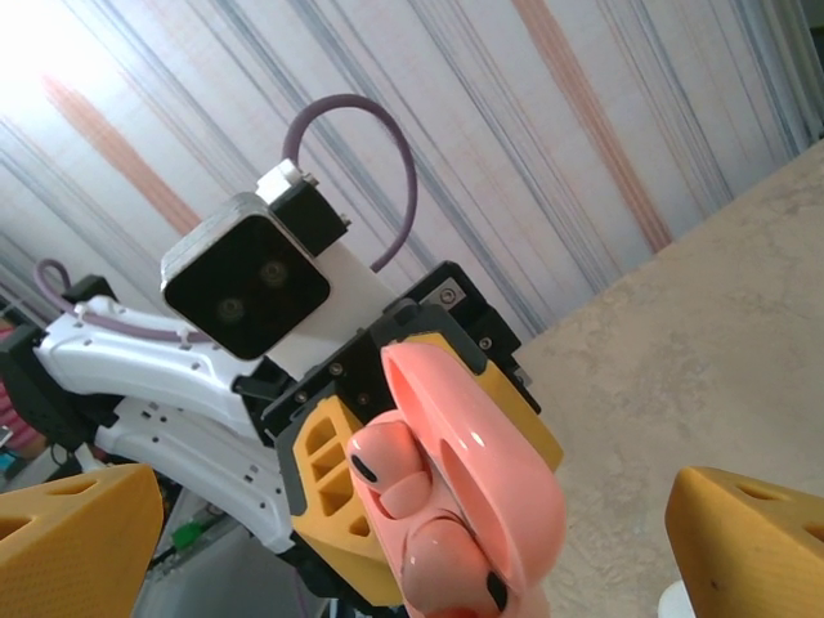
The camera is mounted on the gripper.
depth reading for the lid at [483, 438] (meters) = 0.09
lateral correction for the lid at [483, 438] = right
